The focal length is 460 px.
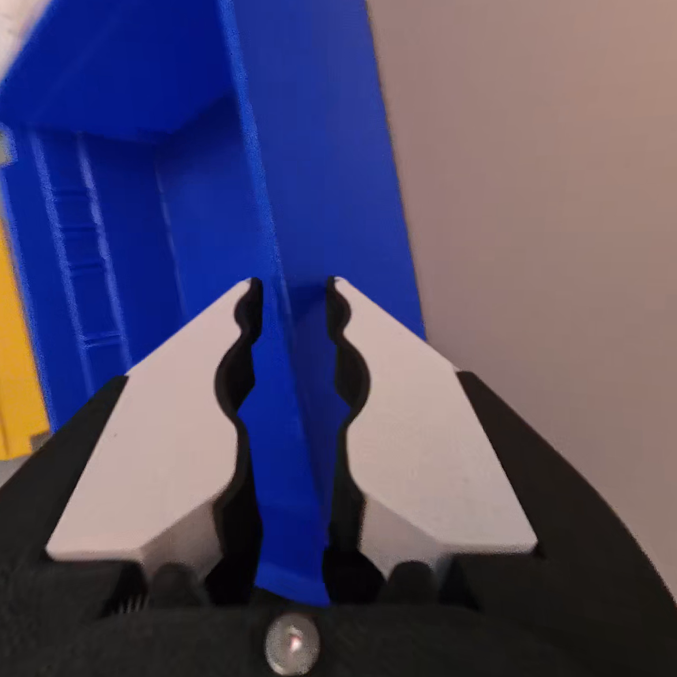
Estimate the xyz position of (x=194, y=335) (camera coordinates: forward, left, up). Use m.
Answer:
(0.103, 0.033, 0.001)

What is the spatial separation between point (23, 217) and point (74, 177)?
0.039m

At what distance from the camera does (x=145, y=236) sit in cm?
30.5

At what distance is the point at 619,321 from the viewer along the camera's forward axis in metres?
0.178

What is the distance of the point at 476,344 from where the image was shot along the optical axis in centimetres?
21.0

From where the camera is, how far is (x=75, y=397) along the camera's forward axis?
0.267 metres

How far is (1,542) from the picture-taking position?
0.061 meters

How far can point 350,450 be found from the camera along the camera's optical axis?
0.078 m

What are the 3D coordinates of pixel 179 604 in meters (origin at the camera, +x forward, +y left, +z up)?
(0.056, 0.020, -0.032)

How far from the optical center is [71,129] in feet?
0.876

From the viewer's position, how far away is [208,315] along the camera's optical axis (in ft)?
0.365

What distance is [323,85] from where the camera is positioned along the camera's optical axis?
0.540 ft

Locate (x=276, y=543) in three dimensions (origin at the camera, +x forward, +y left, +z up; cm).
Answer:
(24.6, 3.4, -10.7)
